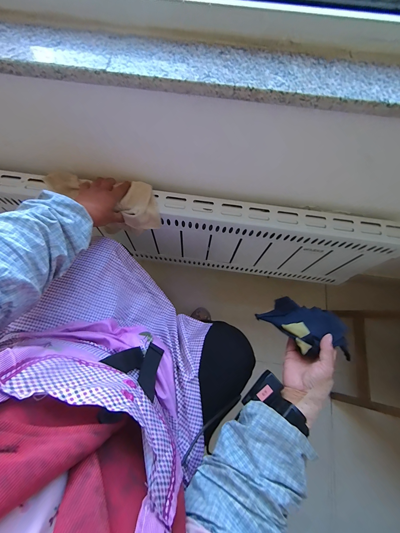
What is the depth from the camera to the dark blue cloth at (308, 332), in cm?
46.0
